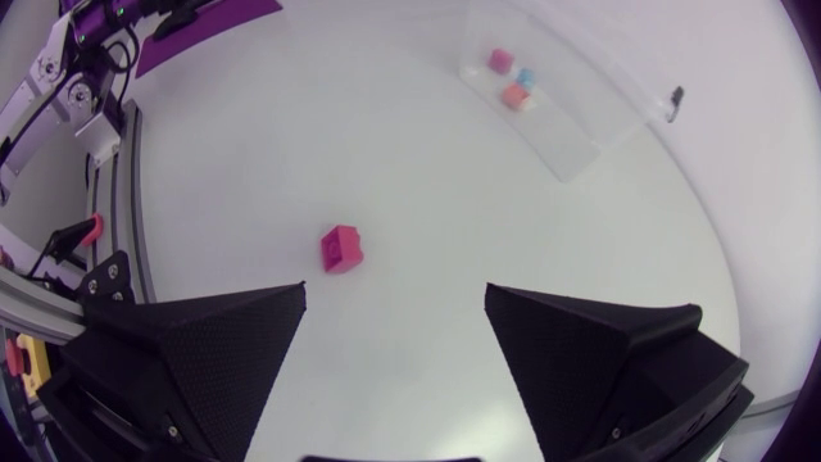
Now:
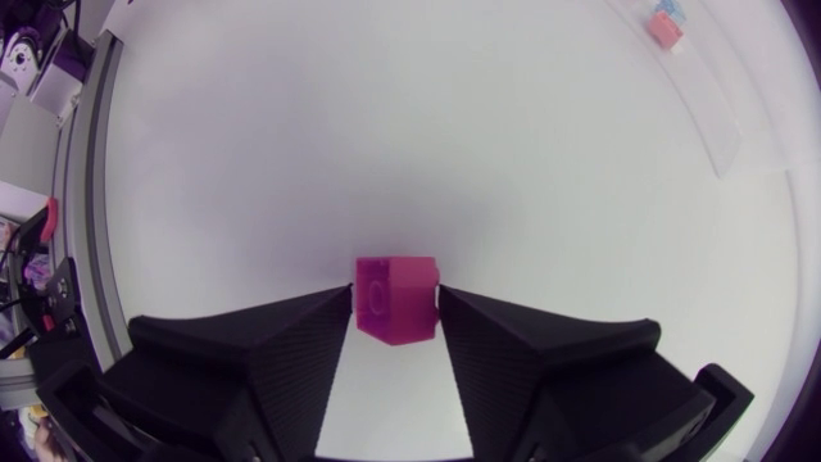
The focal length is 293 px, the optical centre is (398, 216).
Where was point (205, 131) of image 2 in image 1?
[232, 183]
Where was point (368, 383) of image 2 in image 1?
[330, 305]
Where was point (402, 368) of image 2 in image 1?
[347, 294]
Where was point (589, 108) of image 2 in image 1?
[443, 160]
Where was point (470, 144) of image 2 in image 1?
[374, 186]
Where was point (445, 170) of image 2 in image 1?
[362, 198]
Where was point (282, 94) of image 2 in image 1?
[278, 165]
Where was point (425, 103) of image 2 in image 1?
[351, 168]
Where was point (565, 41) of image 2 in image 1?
[432, 125]
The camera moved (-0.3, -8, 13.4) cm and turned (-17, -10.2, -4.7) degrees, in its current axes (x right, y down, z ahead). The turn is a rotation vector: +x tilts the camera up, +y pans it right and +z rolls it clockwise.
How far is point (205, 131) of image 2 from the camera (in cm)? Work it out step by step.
In image 1: (232, 183)
Lens distortion: too large to triangulate
Depth ≈ 14.8 cm
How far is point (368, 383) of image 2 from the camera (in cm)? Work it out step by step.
In image 1: (330, 305)
Lens distortion: too large to triangulate
Depth ≈ 12.2 cm
